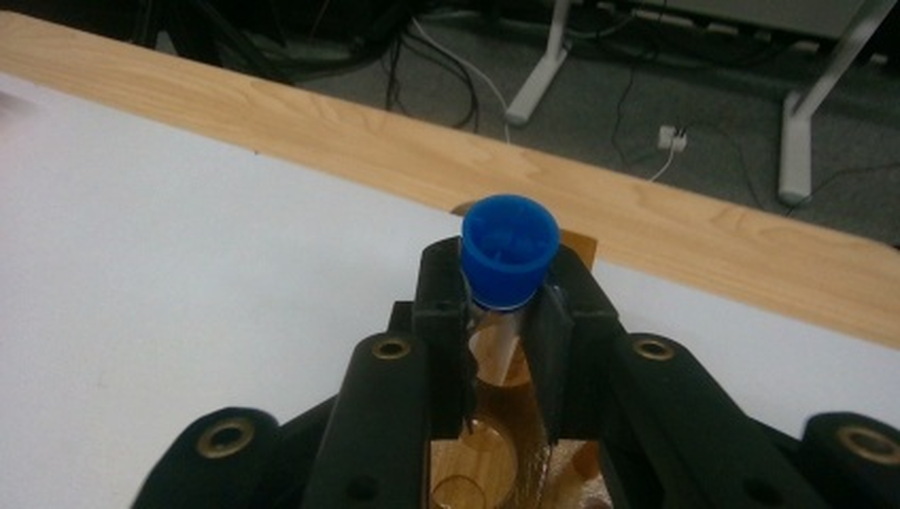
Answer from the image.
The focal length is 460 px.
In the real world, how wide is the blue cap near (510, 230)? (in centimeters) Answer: 1.7
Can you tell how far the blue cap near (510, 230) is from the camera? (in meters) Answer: 0.087
